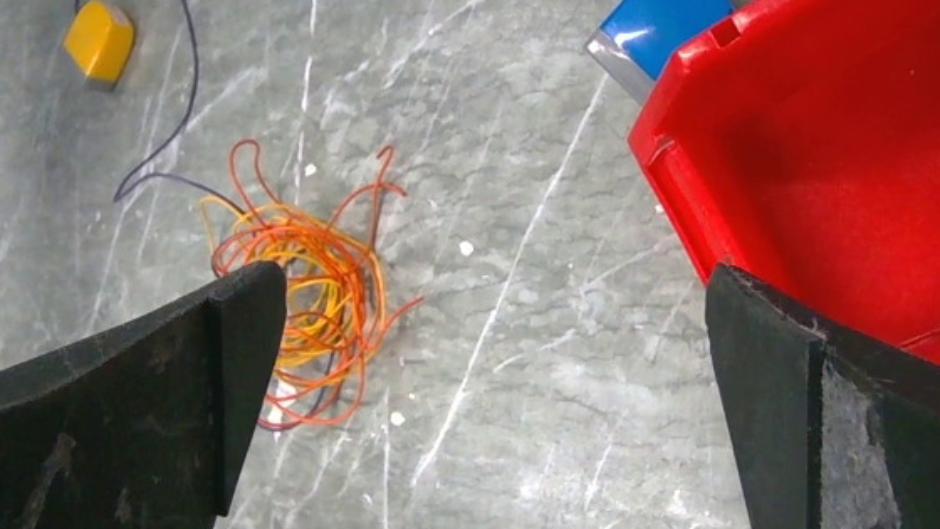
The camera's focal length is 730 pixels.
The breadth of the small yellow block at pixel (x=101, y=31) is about 1.7 inches.
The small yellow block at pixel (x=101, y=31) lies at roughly 18.8 inches from the camera.
